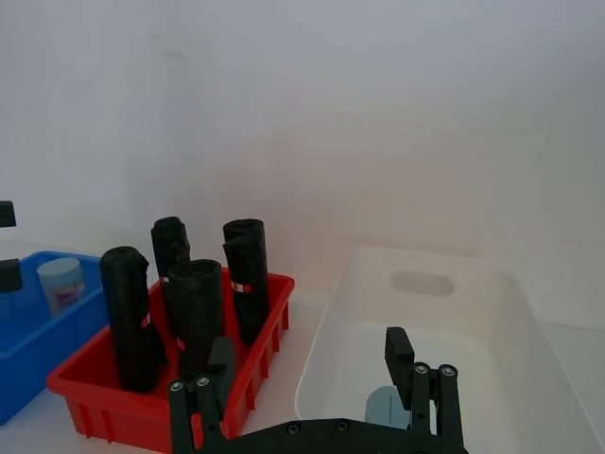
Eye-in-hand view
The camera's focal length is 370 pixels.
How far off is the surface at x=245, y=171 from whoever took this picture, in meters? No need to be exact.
Maybe 0.57 meters.
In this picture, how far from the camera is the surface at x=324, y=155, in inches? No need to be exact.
Estimated at 21 inches.
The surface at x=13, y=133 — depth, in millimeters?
I'd estimate 653 millimeters.
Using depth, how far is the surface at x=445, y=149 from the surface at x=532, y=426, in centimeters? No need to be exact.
I'd say 32 centimeters.
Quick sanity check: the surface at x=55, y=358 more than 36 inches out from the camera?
Nope
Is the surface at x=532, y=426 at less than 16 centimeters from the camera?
Nope
